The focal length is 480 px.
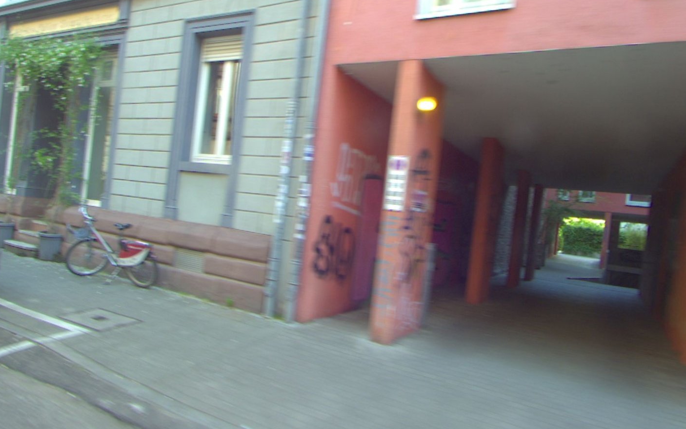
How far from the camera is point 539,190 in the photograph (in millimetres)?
15566

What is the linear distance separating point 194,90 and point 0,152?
5624 millimetres

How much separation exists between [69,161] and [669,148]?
33.9 feet

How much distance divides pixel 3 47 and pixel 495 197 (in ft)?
32.6

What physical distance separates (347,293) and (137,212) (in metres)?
3.60

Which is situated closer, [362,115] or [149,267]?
[362,115]

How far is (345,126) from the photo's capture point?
249 inches

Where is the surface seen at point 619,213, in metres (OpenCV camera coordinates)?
(13.97, -0.05, 24.92)

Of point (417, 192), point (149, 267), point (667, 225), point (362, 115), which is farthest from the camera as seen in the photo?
point (667, 225)

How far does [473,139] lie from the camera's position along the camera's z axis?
942 cm

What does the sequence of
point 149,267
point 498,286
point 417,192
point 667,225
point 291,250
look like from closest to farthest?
1. point 417,192
2. point 291,250
3. point 149,267
4. point 667,225
5. point 498,286

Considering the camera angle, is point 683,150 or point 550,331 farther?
point 683,150

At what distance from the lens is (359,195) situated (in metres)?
6.79

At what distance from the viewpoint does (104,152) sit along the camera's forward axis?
9016mm

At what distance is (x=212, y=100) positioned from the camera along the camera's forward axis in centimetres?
774

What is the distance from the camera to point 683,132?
7.22 metres

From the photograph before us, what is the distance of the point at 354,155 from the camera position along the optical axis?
658 centimetres

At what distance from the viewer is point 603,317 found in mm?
9615

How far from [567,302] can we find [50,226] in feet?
35.7

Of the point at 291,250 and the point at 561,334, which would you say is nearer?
the point at 291,250

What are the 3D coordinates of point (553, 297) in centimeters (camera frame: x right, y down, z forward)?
(514, 196, 1197)

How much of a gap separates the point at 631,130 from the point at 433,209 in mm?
3559

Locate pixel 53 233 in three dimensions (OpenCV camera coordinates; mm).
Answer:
(-5137, 327, 8350)
